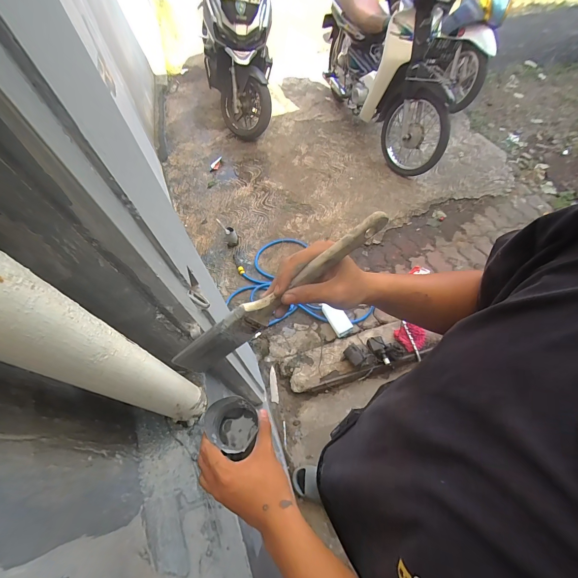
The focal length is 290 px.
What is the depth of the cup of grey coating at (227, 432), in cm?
42.0
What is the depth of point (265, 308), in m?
0.312
